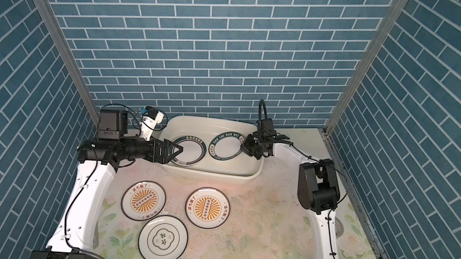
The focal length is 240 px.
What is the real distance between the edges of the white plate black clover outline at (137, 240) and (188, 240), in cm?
18.3
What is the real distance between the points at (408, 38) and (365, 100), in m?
0.267
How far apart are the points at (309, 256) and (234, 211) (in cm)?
30.4
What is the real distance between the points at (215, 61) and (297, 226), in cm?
73.1
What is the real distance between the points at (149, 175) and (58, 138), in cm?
38.4
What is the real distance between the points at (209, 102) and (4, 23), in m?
0.761
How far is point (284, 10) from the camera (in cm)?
82.6
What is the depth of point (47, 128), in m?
0.840
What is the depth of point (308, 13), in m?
0.841
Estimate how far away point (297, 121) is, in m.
1.240
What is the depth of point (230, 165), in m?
1.083
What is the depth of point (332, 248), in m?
0.650
